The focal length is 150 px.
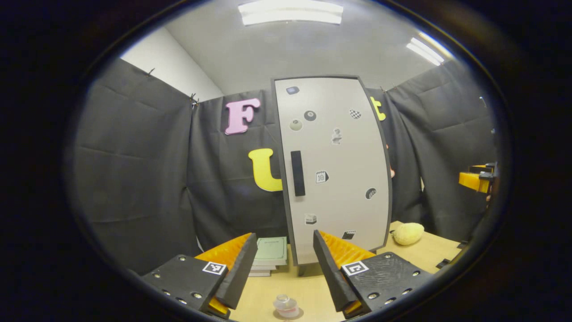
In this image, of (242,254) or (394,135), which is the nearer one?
(242,254)

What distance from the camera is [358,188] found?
452 mm

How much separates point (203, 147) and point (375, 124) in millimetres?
1124

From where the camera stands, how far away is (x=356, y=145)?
47.0 centimetres

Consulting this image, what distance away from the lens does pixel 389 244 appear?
50.8 cm

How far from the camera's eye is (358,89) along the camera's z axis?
49.8cm

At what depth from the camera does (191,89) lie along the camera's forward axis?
1.43 meters

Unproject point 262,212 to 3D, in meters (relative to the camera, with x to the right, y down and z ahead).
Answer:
(-0.153, 0.385, 0.916)

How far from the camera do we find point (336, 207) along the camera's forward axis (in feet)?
1.49

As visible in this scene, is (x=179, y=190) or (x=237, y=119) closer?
(x=179, y=190)

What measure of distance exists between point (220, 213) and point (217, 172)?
0.35 metres

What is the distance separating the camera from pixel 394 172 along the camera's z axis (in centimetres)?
94.4

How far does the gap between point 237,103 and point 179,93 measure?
59.1cm

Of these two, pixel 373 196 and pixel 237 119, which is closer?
pixel 373 196

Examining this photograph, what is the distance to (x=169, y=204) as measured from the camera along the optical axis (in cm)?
69.3

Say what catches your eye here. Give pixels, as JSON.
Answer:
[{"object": "table", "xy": [309, 286]}]

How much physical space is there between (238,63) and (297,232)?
8.620 feet

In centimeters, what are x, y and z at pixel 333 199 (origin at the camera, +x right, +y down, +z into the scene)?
(16.8, 14.3, 45.8)
